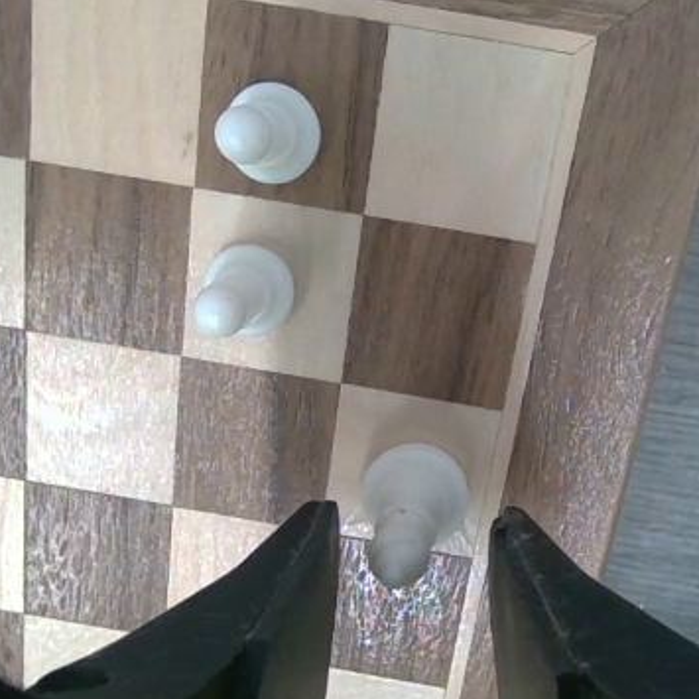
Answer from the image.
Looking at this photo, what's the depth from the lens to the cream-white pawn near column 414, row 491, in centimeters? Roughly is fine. About 15 centimeters
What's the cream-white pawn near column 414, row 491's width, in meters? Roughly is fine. About 0.02 meters
